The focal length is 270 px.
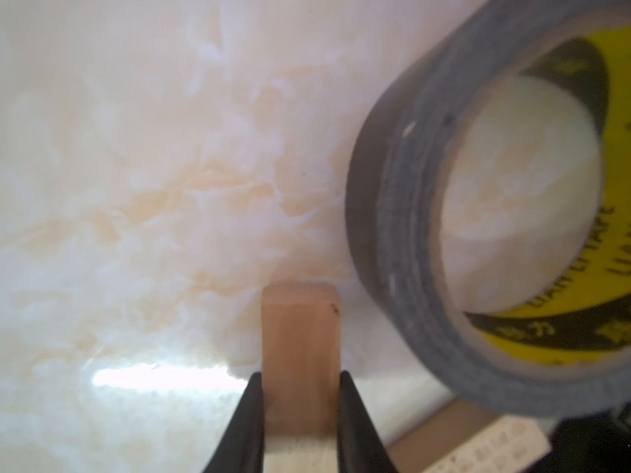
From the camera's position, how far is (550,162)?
0.100 m

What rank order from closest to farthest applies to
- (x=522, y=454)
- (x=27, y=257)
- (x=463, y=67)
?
(x=463, y=67), (x=27, y=257), (x=522, y=454)

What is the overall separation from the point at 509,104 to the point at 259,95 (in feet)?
0.270

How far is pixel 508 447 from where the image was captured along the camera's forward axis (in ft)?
0.337

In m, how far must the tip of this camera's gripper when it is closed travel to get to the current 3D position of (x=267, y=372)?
0.020

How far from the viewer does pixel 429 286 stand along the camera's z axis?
0.219 feet

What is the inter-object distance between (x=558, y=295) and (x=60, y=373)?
18.3cm

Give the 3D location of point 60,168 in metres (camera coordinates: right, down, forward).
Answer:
(-0.081, -0.020, 0.077)

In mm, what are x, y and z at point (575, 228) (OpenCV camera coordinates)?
(95, -3, 106)

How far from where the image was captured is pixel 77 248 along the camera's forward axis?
0.269 ft

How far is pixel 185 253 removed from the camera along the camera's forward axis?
8.7 centimetres

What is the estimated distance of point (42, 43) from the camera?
7.1cm

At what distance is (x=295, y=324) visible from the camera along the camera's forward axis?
80 millimetres

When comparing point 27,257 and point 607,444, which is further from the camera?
point 607,444

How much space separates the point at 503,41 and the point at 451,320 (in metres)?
0.059

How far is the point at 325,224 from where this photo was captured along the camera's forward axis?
0.093 meters

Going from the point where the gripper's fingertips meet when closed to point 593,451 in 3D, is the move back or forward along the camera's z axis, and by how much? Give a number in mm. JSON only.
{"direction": "forward", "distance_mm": 21}

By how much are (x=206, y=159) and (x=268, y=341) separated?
0.187ft

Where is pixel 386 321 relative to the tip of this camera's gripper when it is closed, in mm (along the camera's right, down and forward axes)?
(34, -21, 7)

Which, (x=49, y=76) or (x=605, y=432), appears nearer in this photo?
(x=49, y=76)

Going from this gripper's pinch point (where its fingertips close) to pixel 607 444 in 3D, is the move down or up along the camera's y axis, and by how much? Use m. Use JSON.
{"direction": "down", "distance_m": 0.026}

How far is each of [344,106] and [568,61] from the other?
0.204ft

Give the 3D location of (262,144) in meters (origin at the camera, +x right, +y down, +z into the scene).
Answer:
(-0.017, -0.028, 0.085)

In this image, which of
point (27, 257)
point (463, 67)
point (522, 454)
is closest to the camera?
point (463, 67)

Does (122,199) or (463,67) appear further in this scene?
(122,199)

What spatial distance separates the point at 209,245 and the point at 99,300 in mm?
43

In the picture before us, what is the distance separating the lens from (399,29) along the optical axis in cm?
8.5
